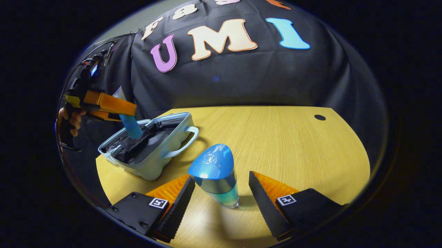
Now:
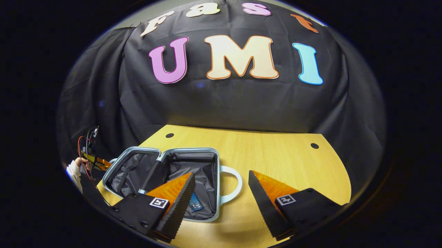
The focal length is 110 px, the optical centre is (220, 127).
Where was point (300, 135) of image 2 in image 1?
[302, 107]
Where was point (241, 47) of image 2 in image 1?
[217, 31]
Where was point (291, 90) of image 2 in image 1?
[275, 57]
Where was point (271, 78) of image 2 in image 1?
[250, 49]
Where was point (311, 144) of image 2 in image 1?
[316, 115]
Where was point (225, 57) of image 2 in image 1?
[204, 41]
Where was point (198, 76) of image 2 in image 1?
[186, 61]
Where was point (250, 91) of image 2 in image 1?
[232, 64]
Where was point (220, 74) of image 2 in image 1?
[202, 55]
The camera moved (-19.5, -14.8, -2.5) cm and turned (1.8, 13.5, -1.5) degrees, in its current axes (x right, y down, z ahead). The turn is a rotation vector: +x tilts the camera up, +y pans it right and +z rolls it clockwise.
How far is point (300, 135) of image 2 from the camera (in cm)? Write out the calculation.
Same point in image 1: (302, 107)
Lens distortion: too large to triangulate
Estimated depth ≈ 56.0 cm
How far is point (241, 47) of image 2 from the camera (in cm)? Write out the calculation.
Same point in image 1: (217, 31)
Lens distortion: too large to triangulate
Estimated depth ≈ 40.3 cm
